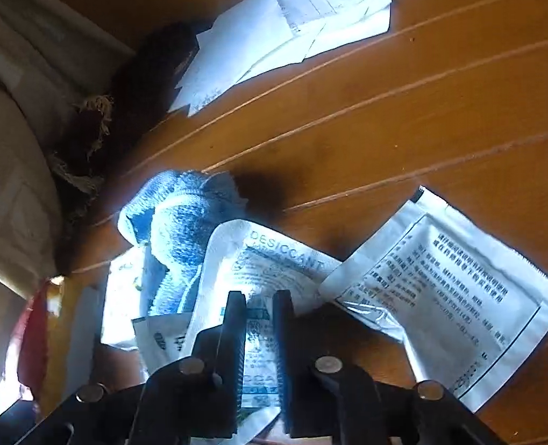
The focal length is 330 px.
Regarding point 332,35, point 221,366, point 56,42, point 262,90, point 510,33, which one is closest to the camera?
point 221,366

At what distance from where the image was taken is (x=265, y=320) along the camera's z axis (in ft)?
0.429

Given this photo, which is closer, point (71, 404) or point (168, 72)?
point (71, 404)

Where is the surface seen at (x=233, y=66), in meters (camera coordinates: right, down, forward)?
(-0.044, -0.174, 0.340)

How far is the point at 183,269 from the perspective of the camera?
0.181 meters

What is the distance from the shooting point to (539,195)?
0.365ft

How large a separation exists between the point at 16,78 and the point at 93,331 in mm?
384

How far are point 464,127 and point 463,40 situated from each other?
7.7cm

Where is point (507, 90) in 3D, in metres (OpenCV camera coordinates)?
(0.129, -0.071, 0.138)

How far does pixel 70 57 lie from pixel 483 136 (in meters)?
0.638

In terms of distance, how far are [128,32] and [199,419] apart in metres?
0.643

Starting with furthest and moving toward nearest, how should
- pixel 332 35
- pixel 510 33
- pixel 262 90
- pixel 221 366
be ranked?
pixel 262 90, pixel 332 35, pixel 510 33, pixel 221 366

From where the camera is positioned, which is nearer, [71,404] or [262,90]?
[71,404]

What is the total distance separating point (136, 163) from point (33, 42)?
0.340 meters

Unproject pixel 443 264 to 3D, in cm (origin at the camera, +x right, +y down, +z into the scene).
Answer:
(7.0, 1.8, 12.3)

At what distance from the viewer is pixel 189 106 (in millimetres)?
365

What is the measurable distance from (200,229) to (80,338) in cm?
18.6

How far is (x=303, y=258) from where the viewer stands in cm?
14.7

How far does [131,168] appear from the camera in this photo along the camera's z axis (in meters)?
0.390

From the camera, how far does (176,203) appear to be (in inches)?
7.29

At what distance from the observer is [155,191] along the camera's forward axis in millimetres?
218

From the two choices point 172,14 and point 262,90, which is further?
point 172,14

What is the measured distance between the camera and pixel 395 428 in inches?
2.64
